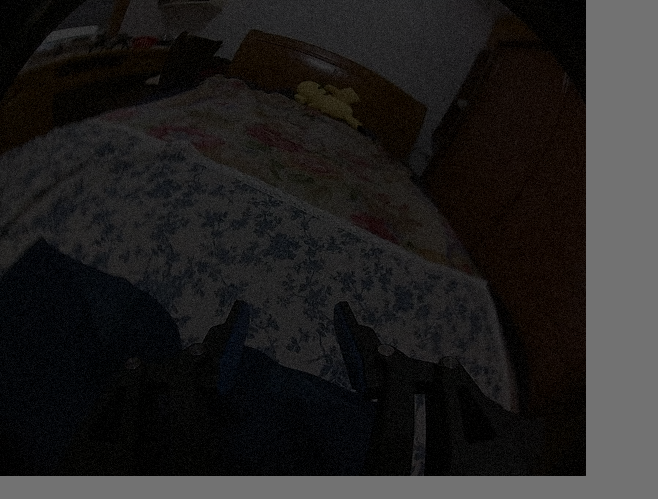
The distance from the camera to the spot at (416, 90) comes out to 116.3 cm.
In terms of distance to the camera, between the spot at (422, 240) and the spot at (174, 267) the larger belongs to the spot at (422, 240).
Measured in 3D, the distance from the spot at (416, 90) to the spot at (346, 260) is 161.9 cm.
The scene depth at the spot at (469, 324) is 35.9 cm.
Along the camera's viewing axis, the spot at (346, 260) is 38.3 cm out.
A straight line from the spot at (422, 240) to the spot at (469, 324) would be 26.7 cm long.
